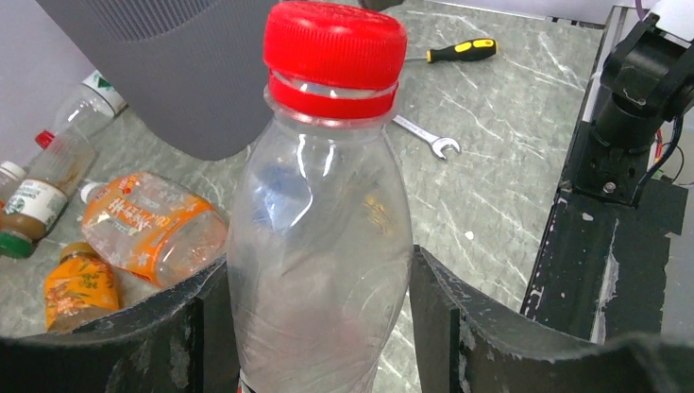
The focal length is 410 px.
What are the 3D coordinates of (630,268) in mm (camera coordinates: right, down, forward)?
(286, 73, 404)

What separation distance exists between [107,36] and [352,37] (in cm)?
41.9

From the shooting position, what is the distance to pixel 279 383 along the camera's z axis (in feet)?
0.39

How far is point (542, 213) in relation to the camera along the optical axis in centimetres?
45.7

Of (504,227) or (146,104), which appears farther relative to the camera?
(146,104)

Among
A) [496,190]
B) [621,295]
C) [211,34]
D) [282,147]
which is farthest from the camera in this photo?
[496,190]

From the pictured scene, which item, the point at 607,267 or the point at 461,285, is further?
the point at 607,267

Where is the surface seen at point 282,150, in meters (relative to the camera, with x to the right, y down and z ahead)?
(-0.015, -0.011, 0.095)

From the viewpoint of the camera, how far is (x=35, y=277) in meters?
0.49

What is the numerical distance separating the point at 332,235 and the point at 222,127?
464mm

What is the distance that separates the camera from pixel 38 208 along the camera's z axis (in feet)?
1.66

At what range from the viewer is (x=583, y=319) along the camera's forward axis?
0.38 m

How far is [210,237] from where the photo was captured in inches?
17.75

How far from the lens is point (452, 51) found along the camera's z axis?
1.991 feet

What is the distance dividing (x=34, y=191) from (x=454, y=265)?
519mm

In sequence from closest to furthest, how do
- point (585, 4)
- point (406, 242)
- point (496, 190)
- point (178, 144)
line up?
point (406, 242), point (496, 190), point (178, 144), point (585, 4)

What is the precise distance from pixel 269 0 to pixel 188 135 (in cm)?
19.6

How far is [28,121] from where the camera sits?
60.0 cm

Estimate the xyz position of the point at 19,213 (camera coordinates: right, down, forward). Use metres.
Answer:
(-0.398, 0.021, 0.492)

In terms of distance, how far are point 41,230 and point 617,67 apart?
0.69 metres

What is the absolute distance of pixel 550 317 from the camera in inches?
15.36

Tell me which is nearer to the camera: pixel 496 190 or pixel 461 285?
pixel 461 285

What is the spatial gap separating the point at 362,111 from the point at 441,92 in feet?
1.75
